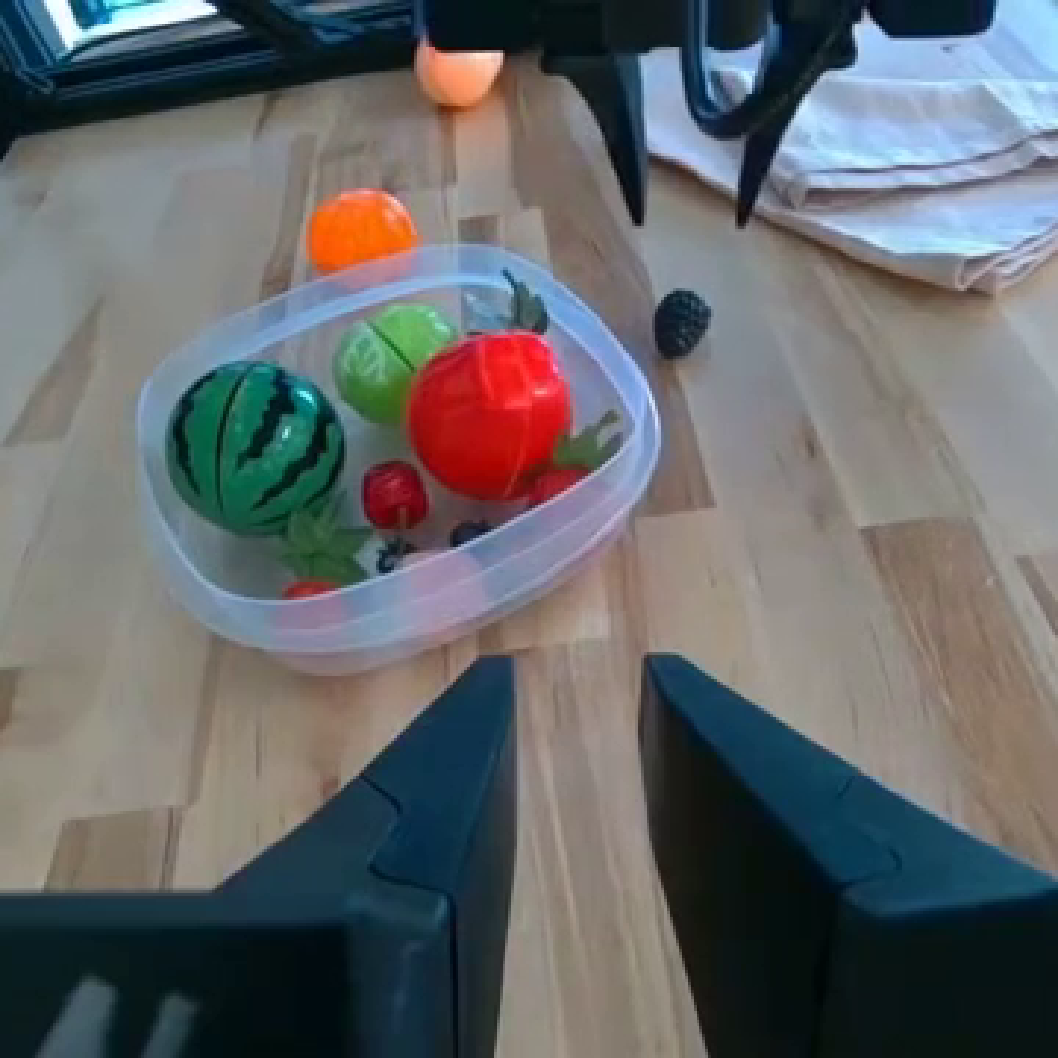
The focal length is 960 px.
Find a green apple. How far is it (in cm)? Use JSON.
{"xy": [401, 354], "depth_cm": 33.6}
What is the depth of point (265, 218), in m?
0.524
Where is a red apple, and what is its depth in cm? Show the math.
Location: (489, 409)
Opposite edges: (433, 476), (551, 341)
Size in the image = √((551 - 433)² + (476 - 341)²) = 179 px
Physical size ≈ 6.0 cm
Depth = focal length × physical size / size in the image = 960 × 6.0 / 179 = 32.2 cm
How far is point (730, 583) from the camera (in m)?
0.308
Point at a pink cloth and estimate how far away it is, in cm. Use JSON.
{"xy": [1015, 133], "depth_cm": 44.7}
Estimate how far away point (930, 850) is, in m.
0.062
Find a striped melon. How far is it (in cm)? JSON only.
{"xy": [260, 439], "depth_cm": 30.4}
